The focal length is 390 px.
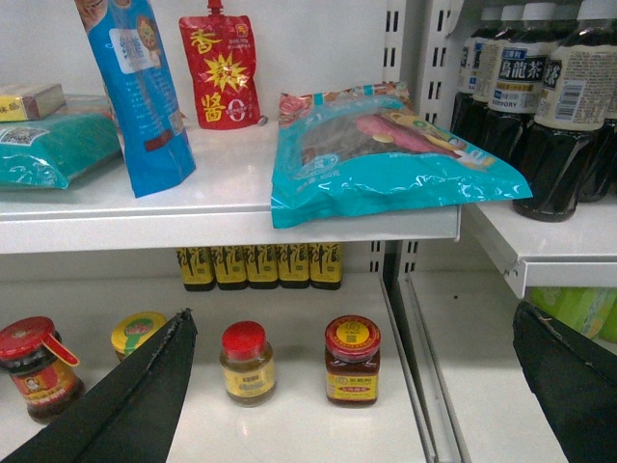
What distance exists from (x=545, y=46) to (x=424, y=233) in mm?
267

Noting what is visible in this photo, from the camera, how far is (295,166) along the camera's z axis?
369 mm

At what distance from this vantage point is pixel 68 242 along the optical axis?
339 mm

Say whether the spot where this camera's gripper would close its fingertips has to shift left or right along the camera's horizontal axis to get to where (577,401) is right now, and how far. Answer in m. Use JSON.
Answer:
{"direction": "right", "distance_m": 0.046}

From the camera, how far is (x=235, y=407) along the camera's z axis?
52.3cm

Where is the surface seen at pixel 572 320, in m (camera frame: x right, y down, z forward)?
(0.312, 0.099, 0.469)

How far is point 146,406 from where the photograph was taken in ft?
0.242

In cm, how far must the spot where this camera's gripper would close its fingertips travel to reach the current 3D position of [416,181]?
22.9

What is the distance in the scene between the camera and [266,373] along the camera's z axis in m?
0.504

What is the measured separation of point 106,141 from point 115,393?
1.384ft

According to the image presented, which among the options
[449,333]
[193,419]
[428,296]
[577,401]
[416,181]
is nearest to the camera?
[577,401]

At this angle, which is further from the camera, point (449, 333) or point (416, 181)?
point (449, 333)

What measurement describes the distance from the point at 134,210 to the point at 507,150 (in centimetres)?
42.5

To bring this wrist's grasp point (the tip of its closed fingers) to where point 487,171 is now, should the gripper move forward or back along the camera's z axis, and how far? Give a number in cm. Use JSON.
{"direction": "forward", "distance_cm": 22.1}

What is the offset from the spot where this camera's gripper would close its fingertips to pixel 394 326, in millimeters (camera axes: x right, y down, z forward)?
(127, 128, 573)

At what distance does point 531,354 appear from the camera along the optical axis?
0.306 feet

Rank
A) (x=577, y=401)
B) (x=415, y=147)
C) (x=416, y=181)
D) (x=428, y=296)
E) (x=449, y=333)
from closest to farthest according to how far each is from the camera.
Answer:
(x=577, y=401) < (x=416, y=181) < (x=415, y=147) < (x=449, y=333) < (x=428, y=296)

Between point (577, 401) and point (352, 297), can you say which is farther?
point (352, 297)

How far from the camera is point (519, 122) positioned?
45.2cm

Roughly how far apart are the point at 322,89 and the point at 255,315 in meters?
0.401

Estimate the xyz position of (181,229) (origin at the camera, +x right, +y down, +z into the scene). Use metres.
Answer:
(-0.118, -0.010, 0.339)

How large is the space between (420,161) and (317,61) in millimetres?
366

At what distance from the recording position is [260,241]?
33.8cm

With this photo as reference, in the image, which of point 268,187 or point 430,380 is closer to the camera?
point 268,187

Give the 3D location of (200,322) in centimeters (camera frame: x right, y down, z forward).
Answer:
(-20.2, 14.4, 67.4)

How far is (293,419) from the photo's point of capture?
505 mm

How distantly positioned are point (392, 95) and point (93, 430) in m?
0.608
